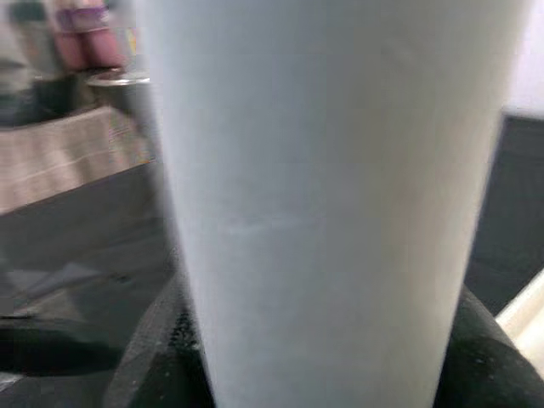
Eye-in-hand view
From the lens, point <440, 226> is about 0.050 meters away.
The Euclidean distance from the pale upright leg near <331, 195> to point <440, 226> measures 0.018 meters.
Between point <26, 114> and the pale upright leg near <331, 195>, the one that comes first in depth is the pale upright leg near <331, 195>.
